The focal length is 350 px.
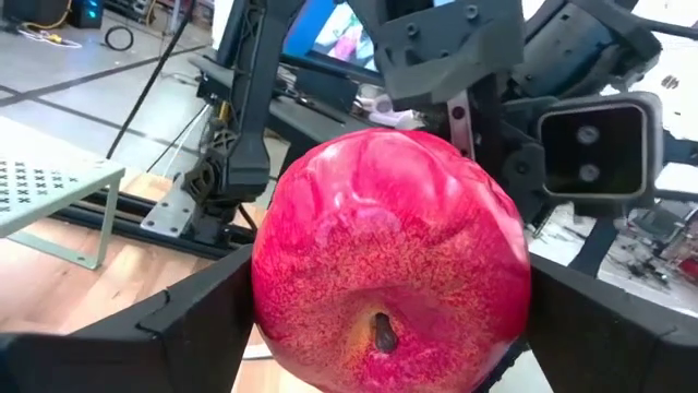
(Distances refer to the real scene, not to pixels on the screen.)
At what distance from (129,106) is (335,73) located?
8.124 ft

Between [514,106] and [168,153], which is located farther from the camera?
[168,153]

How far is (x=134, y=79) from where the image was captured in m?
3.204

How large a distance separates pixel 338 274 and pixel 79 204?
0.515m

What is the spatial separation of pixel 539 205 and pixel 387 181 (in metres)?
0.139

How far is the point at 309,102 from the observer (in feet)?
3.007

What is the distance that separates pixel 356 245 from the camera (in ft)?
0.250

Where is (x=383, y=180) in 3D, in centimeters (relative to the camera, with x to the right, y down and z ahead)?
(0.7, -0.4, 7.7)

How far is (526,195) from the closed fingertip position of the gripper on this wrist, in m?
0.108

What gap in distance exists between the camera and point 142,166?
2.135m

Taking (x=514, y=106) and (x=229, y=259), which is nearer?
(x=229, y=259)

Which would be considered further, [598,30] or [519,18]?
[598,30]

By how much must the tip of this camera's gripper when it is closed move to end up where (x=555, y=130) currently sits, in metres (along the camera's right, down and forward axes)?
(0.089, -0.053, 0.062)

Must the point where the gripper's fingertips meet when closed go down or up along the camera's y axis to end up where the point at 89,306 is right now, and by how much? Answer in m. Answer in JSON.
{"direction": "down", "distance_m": 0.091}

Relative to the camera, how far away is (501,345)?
82mm

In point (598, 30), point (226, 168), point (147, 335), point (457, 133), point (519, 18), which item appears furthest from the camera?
point (226, 168)

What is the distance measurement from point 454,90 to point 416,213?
0.060m

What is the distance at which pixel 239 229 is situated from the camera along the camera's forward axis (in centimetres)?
53.8

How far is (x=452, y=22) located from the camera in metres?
0.144

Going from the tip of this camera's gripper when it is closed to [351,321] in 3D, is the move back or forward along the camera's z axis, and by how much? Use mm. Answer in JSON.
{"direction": "back", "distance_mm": 27}

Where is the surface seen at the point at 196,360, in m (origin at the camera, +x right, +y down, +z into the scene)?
(-0.031, 0.032, 0.070)

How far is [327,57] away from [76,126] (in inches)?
85.10

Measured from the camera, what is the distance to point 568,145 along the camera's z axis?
0.558 ft

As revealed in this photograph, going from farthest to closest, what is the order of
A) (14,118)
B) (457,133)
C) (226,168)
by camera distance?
(14,118)
(226,168)
(457,133)

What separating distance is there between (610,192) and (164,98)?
356.7 centimetres

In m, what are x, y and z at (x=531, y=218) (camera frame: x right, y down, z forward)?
(0.095, 0.010, 0.187)

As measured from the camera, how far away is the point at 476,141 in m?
0.172
